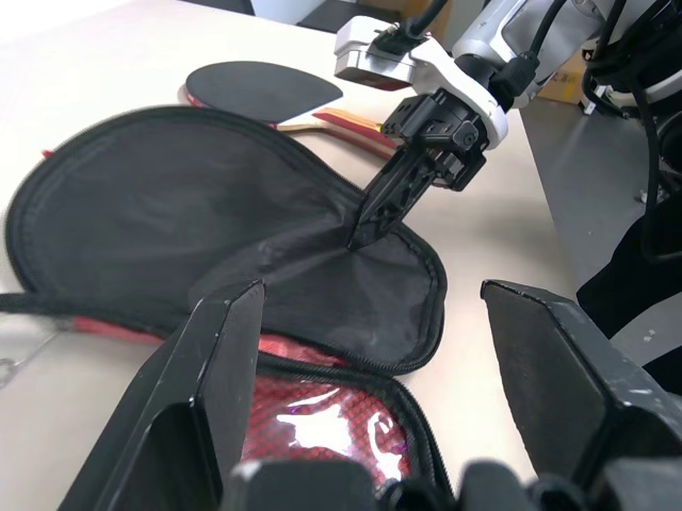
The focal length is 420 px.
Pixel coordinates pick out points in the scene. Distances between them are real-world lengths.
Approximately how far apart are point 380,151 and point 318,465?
356mm

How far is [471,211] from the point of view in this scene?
0.35 m

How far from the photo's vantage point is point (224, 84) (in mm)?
446

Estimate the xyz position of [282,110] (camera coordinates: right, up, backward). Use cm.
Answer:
(-6.0, 15.0, -42.4)

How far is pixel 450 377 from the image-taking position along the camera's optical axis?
228mm

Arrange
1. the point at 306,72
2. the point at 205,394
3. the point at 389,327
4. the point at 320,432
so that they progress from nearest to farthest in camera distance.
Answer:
the point at 205,394, the point at 320,432, the point at 389,327, the point at 306,72

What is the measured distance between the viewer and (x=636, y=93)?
26.1 cm

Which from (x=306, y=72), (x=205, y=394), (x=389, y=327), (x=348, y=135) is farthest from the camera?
(x=306, y=72)

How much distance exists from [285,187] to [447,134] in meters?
0.12

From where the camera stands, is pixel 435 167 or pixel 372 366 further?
pixel 435 167

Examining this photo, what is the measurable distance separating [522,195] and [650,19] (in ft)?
0.55

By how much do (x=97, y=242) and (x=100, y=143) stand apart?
0.293 feet

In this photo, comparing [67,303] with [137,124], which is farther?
[137,124]

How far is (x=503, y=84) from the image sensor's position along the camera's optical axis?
0.25 meters

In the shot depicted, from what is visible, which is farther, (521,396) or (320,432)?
(320,432)

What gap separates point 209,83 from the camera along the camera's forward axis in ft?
1.45

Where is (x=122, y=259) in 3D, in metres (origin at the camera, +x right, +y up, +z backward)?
(-0.124, 0.000, -0.235)

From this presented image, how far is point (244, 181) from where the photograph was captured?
0.978 ft

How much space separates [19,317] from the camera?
217mm

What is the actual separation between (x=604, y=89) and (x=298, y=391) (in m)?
0.29

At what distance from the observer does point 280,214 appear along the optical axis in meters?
0.28

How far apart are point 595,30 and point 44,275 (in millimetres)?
346

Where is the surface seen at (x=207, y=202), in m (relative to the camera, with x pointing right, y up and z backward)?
(-0.090, 0.037, -0.280)
